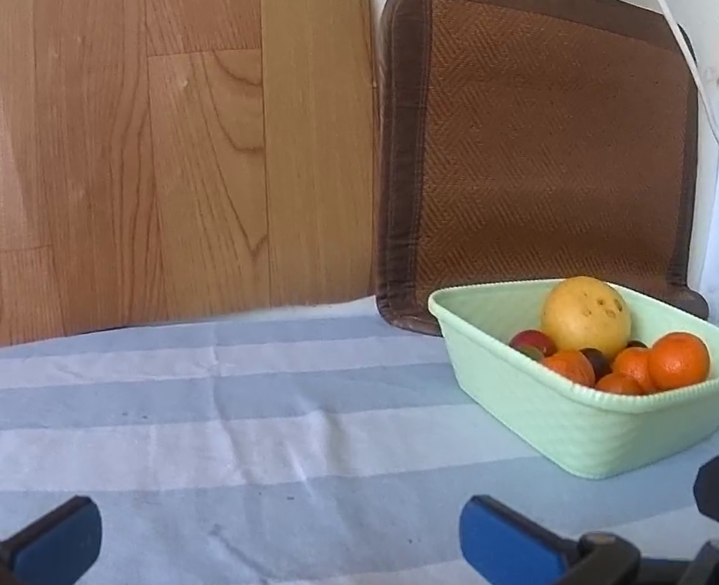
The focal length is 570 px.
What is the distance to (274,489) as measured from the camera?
243 millimetres

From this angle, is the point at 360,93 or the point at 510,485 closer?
the point at 510,485

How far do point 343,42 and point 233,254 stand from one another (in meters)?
0.198

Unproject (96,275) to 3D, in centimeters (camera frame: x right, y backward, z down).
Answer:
(-21.4, -43.6, -1.8)

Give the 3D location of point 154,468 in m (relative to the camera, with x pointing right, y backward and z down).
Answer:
(-0.098, -0.253, 0.083)

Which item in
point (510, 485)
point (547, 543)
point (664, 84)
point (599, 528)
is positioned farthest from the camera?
point (664, 84)

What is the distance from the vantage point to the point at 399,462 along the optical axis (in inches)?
10.57

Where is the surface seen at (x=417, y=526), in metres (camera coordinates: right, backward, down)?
(0.026, -0.224, 0.096)

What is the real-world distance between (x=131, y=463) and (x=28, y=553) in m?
0.178

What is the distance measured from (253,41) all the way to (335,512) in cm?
35.3

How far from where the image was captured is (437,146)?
0.470m

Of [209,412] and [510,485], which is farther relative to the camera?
[209,412]

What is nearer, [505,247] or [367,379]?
[367,379]

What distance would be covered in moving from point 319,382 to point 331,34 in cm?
27.6

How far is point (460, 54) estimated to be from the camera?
1.442ft

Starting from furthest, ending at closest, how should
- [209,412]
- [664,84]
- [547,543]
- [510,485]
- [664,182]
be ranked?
1. [664,182]
2. [664,84]
3. [209,412]
4. [510,485]
5. [547,543]

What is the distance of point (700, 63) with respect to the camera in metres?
0.543

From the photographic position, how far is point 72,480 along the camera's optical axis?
23.7 centimetres

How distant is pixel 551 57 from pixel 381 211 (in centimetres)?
21.2

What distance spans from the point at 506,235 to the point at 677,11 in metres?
0.351

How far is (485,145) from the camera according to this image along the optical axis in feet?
1.587

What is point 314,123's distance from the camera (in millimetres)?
450

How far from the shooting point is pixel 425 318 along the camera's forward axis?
0.488m
